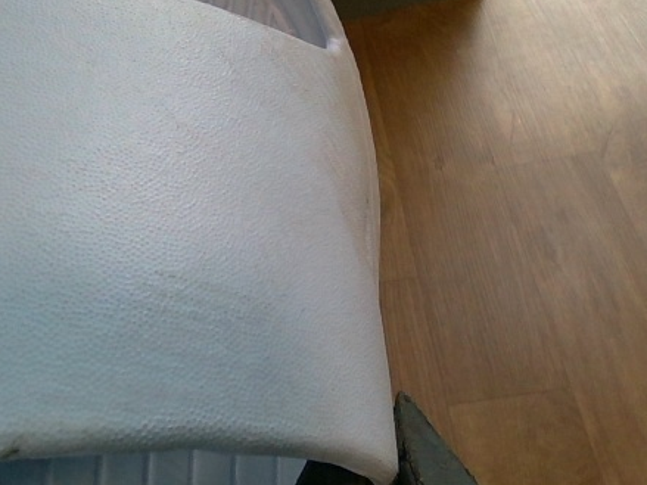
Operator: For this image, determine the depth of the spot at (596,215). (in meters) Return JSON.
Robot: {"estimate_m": 0.604}
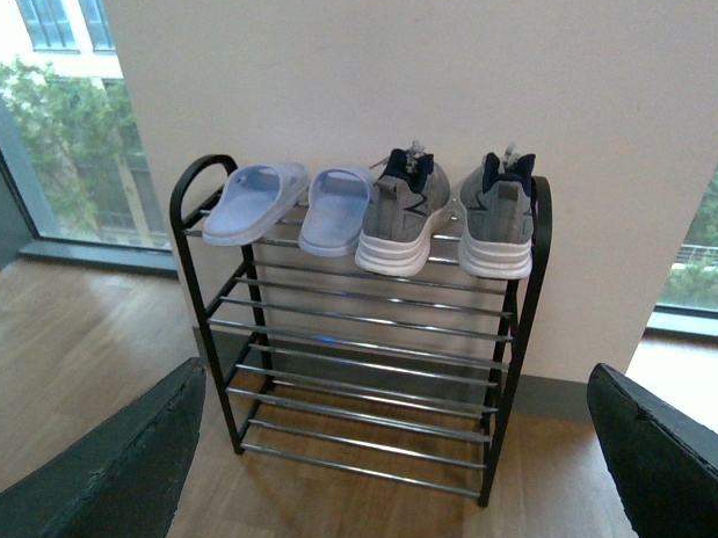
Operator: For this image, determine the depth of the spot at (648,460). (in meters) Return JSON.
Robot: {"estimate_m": 0.080}
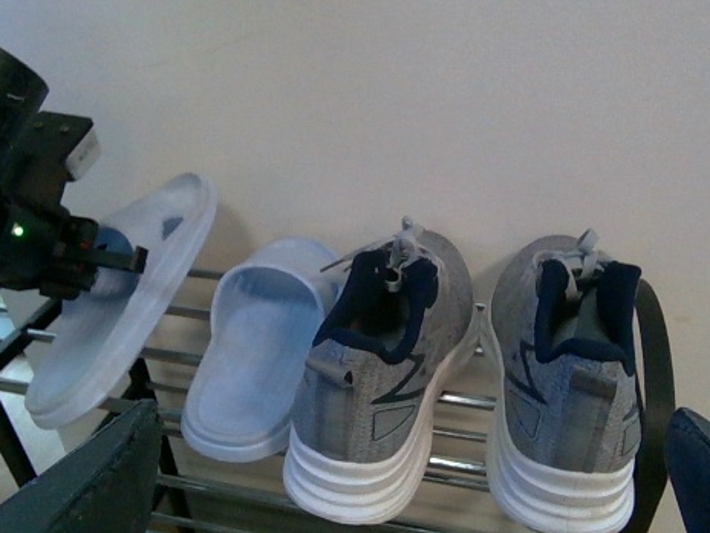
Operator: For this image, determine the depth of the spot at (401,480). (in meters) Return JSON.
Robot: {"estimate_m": 0.356}
